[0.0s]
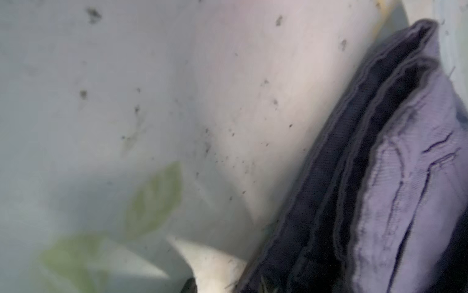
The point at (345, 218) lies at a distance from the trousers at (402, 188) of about 3 cm.
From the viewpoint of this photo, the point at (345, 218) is 10 cm away.
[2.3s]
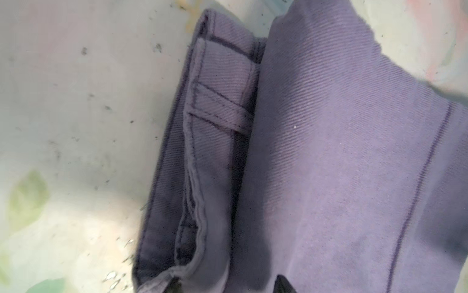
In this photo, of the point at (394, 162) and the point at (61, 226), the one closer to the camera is the point at (61, 226).
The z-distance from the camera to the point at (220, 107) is 11 cm.
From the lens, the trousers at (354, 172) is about 14 cm away.
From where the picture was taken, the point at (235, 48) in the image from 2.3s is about 12 cm away.
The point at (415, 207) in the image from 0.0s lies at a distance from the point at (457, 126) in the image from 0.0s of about 4 cm.
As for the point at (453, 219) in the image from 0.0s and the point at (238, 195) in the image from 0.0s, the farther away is the point at (453, 219) in the image from 0.0s.
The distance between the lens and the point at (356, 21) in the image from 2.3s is 11 cm.
